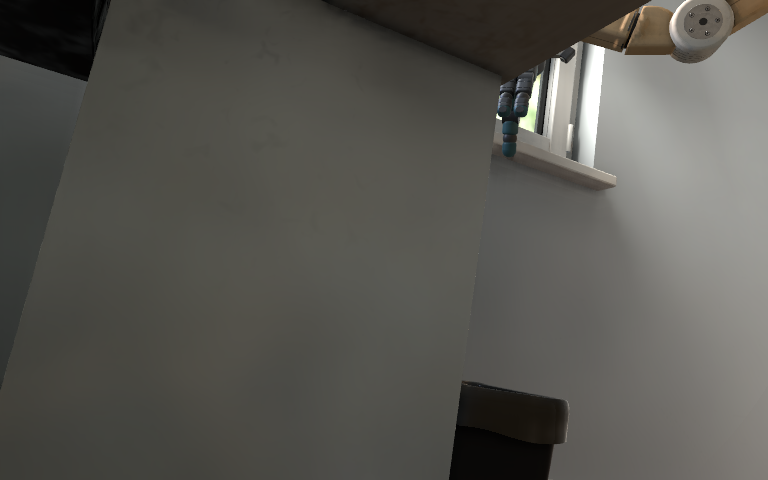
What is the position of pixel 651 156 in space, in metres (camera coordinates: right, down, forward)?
(0.764, -0.239, 1.652)

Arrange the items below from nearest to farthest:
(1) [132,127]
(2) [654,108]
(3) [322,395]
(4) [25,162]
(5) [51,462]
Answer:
(5) [51,462] → (1) [132,127] → (3) [322,395] → (4) [25,162] → (2) [654,108]

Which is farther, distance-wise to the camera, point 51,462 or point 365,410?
point 365,410

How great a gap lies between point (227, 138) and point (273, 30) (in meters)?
0.142

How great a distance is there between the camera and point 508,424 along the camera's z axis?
31.59 inches

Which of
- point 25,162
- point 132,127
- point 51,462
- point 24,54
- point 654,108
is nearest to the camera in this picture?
point 51,462

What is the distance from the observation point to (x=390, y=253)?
2.292 ft

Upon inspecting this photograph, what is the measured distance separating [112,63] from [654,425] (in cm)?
153.7

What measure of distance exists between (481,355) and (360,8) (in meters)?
0.872

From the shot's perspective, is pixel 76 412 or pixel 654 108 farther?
pixel 654 108

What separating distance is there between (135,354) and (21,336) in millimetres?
98

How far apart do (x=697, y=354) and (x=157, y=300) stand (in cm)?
156.7

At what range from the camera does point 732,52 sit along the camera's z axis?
1.871 meters

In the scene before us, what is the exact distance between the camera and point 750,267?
5.877ft

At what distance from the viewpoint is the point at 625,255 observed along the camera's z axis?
1.564 m

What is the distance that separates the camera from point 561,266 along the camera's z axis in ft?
4.800

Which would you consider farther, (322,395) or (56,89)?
(56,89)

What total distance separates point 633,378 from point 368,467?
110.8 centimetres

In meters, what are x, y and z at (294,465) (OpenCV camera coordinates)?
(-0.096, 0.242, 0.621)

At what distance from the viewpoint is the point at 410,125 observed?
730 millimetres

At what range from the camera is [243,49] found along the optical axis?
25.47 inches

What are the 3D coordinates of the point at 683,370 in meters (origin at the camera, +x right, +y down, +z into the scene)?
(0.836, 0.364, 1.613)

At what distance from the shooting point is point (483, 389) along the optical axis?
79.0 cm
